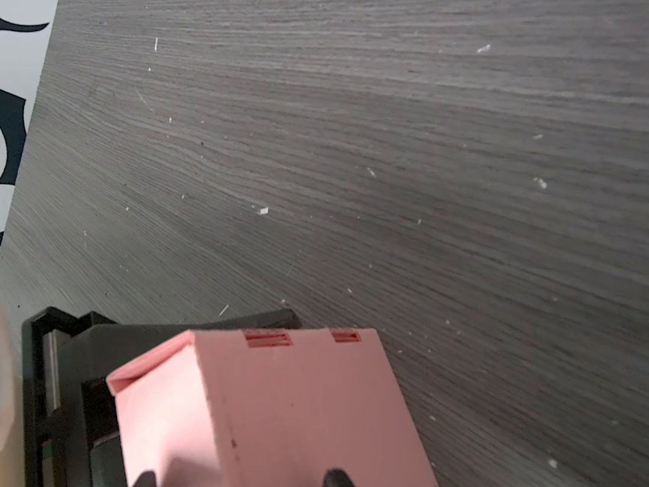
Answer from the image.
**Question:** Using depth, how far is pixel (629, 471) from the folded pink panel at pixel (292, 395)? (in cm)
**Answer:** 9.7

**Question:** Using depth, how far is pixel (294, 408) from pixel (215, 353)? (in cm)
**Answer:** 2.9

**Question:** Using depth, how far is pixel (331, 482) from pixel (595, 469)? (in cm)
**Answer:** 9.1

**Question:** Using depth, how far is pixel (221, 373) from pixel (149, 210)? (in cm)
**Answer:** 21.0

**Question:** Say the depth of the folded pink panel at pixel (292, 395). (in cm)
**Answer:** 11.1

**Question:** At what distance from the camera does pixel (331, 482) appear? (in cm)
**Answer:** 8.6

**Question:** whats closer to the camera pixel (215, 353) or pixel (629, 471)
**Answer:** pixel (215, 353)

